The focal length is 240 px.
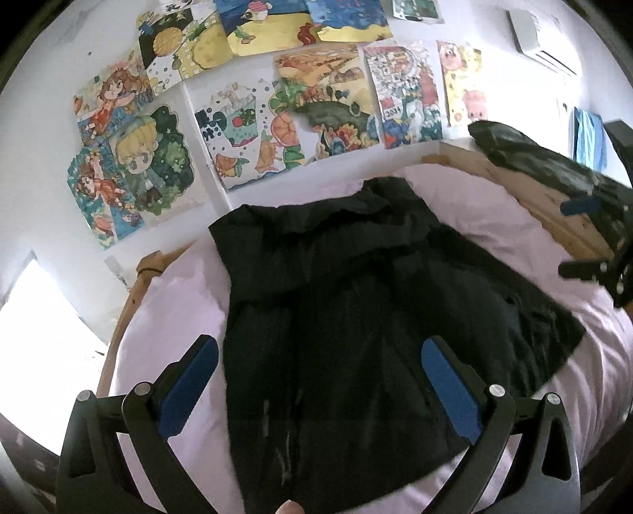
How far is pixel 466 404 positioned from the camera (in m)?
0.060

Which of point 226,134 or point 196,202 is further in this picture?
point 196,202

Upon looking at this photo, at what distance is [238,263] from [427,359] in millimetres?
423

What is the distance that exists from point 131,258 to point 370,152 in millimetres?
929

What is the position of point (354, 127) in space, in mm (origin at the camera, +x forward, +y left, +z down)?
(664, -119, -441)

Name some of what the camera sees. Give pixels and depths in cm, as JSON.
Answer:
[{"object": "large black jacket", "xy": [348, 301], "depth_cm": 37.9}, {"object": "pink bed sheet", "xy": [166, 316], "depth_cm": 38.0}]

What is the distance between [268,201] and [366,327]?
556 mm

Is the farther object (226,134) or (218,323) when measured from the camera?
(226,134)

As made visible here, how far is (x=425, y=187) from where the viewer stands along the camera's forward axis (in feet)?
1.894

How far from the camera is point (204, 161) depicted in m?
0.608

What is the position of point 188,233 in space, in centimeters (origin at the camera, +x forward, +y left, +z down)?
(71.7, 42.7, -11.2)

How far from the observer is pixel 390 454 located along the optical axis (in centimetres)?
14.2

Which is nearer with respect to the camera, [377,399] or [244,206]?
[377,399]

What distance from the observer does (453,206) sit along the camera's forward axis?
493mm

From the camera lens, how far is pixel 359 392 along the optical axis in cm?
21.3

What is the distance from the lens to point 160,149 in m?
0.547

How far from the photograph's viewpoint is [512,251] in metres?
0.359

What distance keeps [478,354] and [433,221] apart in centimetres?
33.9
